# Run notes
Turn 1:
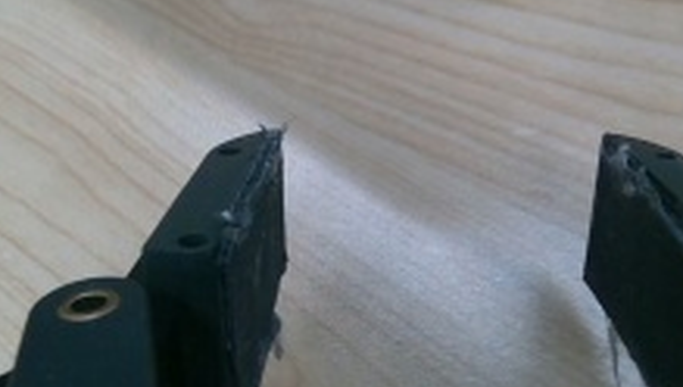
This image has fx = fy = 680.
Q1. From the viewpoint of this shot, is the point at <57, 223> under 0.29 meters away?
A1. Yes.

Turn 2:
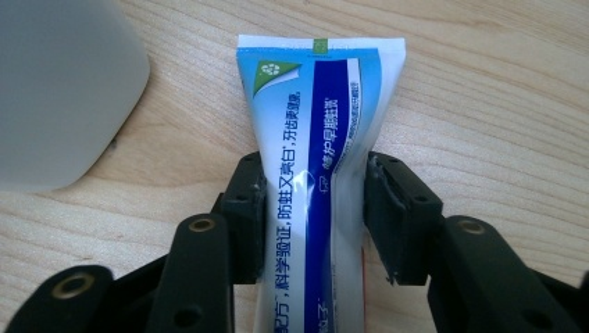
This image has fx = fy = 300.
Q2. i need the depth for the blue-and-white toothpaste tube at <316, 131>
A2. 0.082 meters.

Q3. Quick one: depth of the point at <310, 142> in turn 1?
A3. 0.135 meters.

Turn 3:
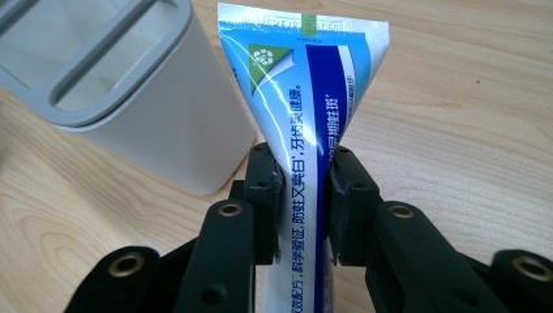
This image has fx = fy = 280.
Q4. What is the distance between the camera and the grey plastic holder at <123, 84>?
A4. 0.105 meters.

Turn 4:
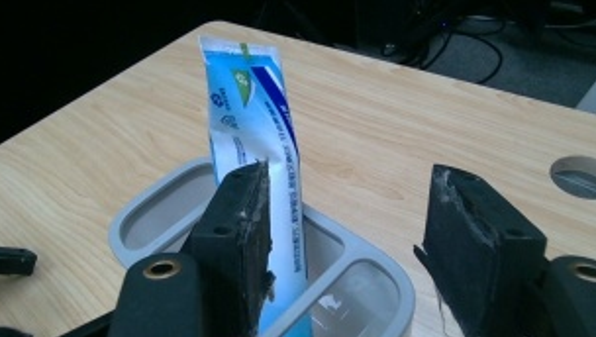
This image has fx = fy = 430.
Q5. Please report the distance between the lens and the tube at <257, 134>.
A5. 0.179 meters.

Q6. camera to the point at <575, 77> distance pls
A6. 1.427 meters.

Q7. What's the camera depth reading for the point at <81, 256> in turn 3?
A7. 0.211 meters.

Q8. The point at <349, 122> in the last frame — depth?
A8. 0.427 meters.

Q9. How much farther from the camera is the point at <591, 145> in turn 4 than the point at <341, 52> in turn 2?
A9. 0.260 meters.

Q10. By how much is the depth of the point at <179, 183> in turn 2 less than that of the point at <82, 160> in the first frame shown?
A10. 0.026 meters.

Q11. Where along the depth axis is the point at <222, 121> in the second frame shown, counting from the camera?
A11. 0.116 meters.

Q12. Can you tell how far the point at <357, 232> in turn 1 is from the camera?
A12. 0.124 meters.

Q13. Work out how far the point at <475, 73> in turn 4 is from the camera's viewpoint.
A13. 1.539 meters.

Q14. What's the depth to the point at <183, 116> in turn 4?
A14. 0.483 meters.

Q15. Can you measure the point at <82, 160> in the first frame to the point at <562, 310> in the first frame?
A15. 0.095 meters.

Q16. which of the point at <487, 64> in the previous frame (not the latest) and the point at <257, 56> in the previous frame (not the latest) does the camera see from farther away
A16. The point at <487, 64> in the previous frame (not the latest).

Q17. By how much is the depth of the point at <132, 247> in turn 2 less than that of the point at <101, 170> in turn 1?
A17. 0.029 meters.

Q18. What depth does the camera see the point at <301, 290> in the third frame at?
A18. 0.092 meters.

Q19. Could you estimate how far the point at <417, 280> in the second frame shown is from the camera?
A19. 0.074 meters.

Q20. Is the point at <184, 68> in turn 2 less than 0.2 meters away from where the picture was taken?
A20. Yes.

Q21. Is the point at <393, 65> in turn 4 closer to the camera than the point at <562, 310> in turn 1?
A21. No.

